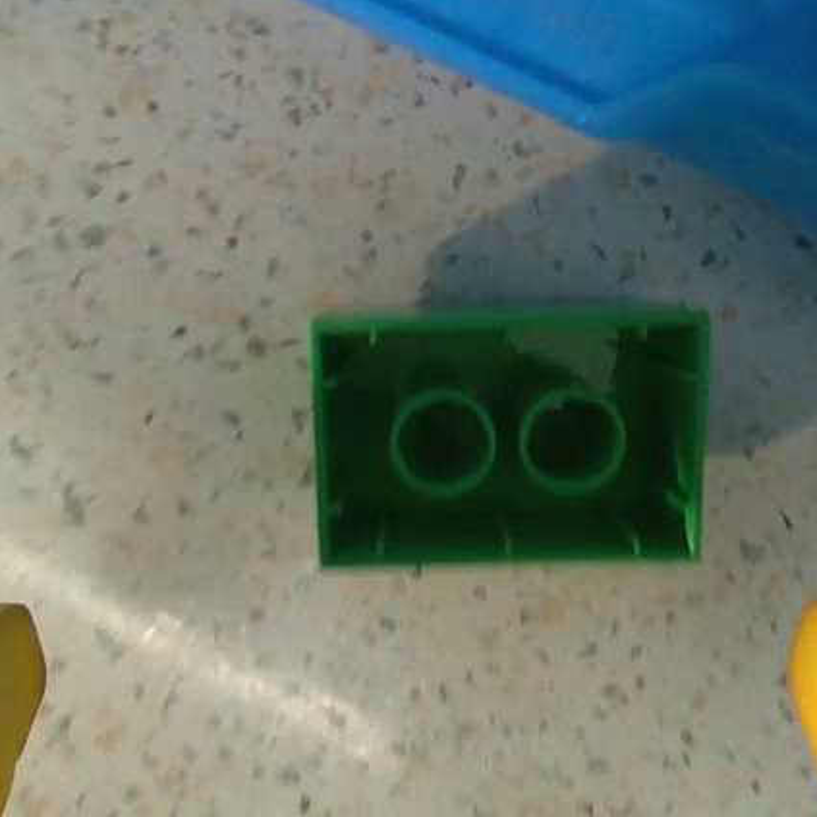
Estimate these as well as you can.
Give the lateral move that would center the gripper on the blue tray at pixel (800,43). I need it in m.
About 0.027 metres to the right, I think.
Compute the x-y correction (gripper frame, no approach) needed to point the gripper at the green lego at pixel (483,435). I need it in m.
Move the gripper 0.009 metres to the right and 0.022 metres up.
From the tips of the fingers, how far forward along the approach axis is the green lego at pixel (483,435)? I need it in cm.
Looks like 1.3 centimetres.
